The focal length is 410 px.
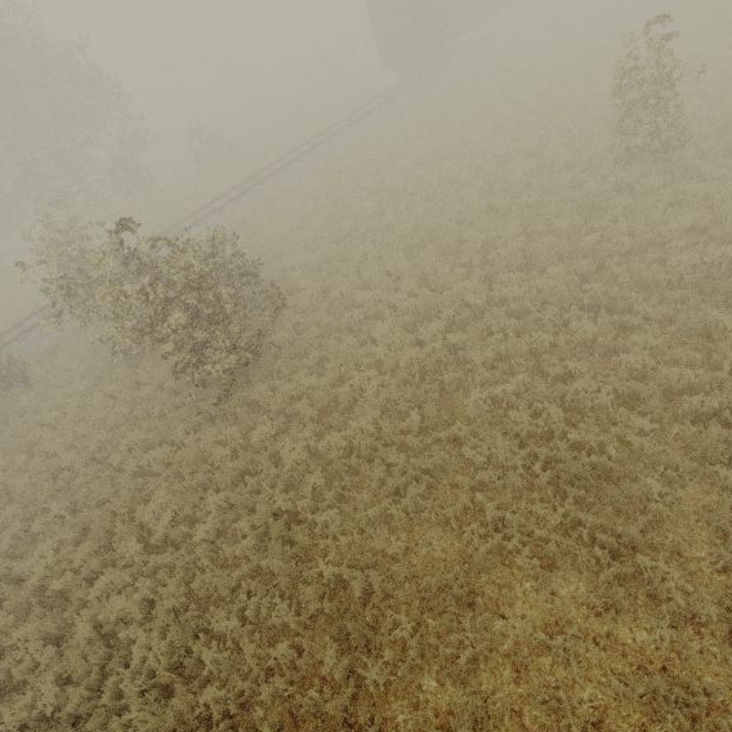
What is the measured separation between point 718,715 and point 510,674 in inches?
87.7

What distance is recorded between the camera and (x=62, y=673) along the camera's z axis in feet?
24.5

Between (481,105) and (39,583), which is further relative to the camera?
(481,105)

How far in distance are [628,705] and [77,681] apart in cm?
864

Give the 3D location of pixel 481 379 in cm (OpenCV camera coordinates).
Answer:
(249, 29, 887)

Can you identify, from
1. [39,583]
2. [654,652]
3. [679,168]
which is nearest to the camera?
[654,652]

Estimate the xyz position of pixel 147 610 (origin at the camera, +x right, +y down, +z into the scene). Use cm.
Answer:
(-414, 462, 781)

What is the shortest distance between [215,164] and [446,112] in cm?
1658

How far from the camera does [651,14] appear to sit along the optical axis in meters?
20.5

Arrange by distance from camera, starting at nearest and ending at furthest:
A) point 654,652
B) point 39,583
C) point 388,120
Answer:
point 654,652
point 39,583
point 388,120

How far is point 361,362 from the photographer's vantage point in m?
10.6

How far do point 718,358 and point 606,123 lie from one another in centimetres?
1141

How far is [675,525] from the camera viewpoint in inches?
237

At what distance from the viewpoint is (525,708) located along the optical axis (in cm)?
522

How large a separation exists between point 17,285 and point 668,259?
31061 millimetres

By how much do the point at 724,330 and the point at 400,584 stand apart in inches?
295

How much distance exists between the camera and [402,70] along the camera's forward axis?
1032 inches

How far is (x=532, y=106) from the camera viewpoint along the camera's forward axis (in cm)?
1816

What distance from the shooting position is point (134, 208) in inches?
1148

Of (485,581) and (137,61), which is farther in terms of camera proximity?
(137,61)

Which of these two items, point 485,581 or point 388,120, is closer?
point 485,581

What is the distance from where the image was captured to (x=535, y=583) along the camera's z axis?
20.0ft
